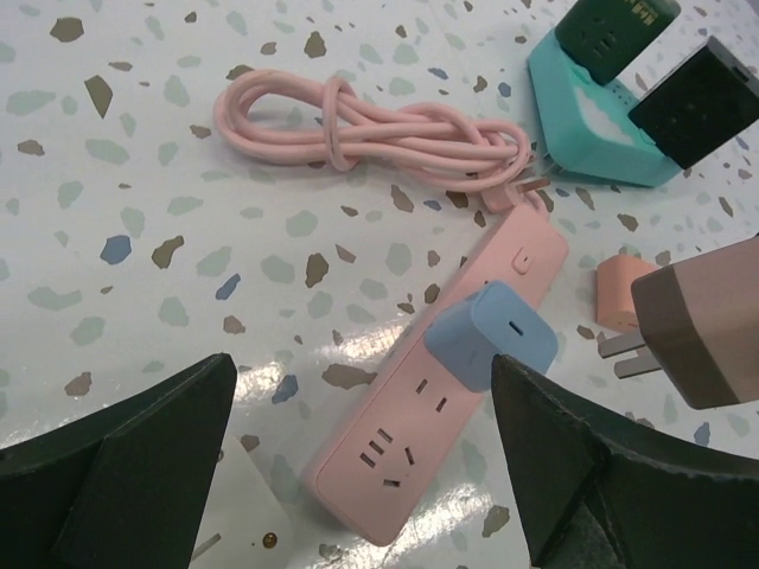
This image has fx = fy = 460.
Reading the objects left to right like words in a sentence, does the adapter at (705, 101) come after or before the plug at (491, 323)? after
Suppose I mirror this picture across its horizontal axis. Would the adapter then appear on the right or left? right
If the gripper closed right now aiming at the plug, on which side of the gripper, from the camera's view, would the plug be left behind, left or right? right
